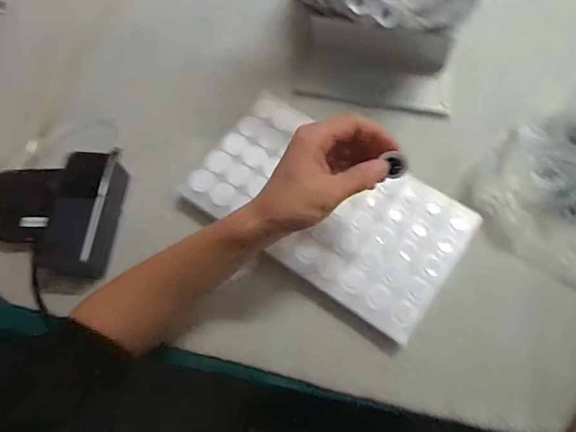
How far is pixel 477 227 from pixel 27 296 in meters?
0.476

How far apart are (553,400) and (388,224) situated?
231 mm

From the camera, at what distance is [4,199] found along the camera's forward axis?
49.5 centimetres

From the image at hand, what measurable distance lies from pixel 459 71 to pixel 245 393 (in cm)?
47.6

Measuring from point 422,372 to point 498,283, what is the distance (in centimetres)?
12.2

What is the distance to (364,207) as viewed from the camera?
480 mm

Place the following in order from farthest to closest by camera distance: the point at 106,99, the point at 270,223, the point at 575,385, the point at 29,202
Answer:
the point at 106,99, the point at 29,202, the point at 575,385, the point at 270,223

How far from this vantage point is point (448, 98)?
55.7 cm

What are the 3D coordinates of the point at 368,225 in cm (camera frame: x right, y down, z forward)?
(8.7, 1.0, 47.2)

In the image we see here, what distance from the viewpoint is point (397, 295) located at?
439 mm

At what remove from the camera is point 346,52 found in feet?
1.797

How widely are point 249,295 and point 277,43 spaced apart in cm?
36.2

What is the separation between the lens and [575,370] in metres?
0.413

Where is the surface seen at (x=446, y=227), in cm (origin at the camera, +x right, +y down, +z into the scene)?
(16.7, 1.2, 45.6)

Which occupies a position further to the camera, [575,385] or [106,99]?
[106,99]

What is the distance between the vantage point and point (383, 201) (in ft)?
1.573

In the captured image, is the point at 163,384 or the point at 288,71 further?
the point at 288,71

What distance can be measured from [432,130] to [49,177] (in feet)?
1.456

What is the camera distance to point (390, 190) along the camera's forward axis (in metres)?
0.484

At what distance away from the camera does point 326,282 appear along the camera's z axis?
1.505 ft

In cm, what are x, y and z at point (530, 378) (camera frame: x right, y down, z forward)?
(23.7, 15.8, 41.6)

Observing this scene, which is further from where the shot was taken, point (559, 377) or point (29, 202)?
point (29, 202)

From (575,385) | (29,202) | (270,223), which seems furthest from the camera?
(29,202)
